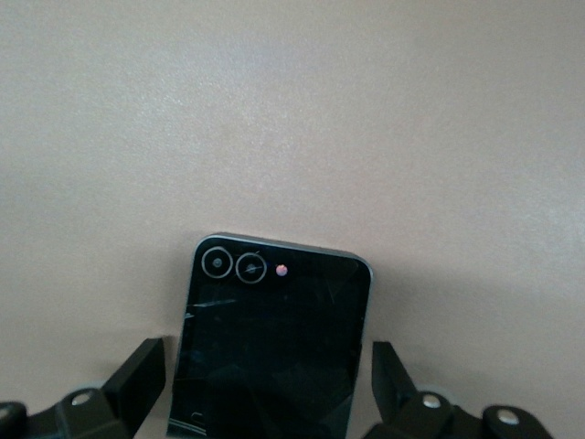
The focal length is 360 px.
Quick one: depth of the surface at 192,102? Give it in inches. Answer in JSON.
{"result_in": 6.0}

What's the depth to the surface at 223,166? Give it in inches. Answer in JSON.
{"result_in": 6.1}

Looking at this photo, what's the depth of the surface at 469,26? Give it in inches. Answer in JSON.
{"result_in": 6.1}

Estimate the distance from the camera to the surface at 191,343. Give it in inches. Answer in JSON.
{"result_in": 5.6}

What is the true 3D distance from the surface at 192,102 to the surface at 191,343? Give it in inches. Answer in JSON.
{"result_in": 4.0}

